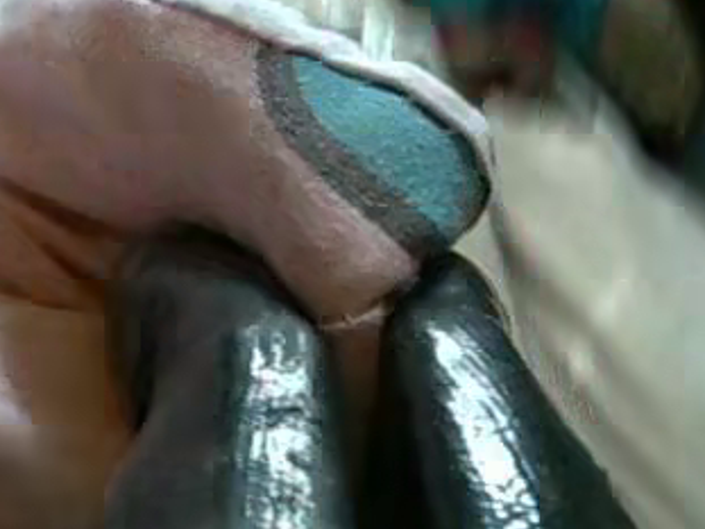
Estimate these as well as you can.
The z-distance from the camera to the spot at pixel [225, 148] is 7.6 centimeters.
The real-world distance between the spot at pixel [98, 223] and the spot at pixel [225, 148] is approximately 2.9 centimeters.
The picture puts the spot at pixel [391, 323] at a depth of 6.9 centimeters.
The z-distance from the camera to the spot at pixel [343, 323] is 7.0 centimeters.
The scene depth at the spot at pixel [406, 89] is 7.7 centimeters.
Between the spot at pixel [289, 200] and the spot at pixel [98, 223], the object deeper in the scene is the spot at pixel [98, 223].
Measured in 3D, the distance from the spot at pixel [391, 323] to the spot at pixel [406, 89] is 2.1 centimeters.
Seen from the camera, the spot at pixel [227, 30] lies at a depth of 8.3 centimeters.
